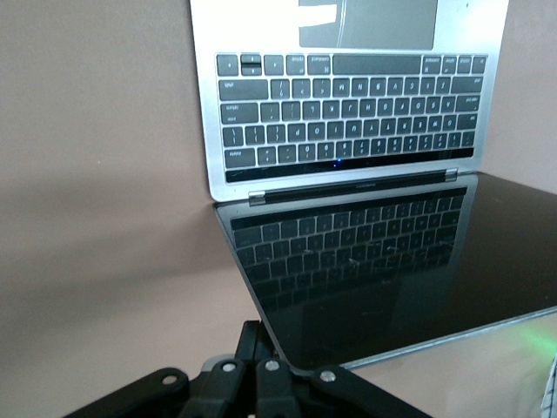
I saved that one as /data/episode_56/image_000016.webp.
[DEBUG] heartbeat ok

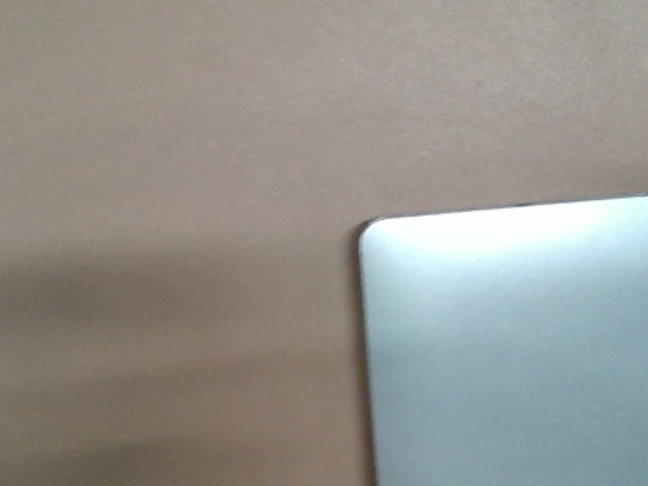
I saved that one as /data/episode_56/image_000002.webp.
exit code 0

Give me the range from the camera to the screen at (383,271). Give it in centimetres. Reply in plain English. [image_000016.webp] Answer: The camera depth at the screen at (383,271) is 19.2 cm.
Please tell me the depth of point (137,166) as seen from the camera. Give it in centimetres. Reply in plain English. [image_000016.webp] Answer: Seen from the camera, point (137,166) lies at a depth of 27.0 cm.
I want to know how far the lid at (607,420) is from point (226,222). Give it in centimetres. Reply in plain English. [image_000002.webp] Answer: A straight line from the lid at (607,420) to point (226,222) would be 18.8 cm long.
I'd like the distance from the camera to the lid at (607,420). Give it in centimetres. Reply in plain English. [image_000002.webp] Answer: The distance from the camera to the lid at (607,420) is 28.1 cm.
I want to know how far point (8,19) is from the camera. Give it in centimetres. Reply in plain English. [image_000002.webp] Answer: The camera is separated from point (8,19) by 24.3 cm.
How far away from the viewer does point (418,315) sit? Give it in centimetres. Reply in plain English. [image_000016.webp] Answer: The photo places point (418,315) at a depth of 15.5 cm.
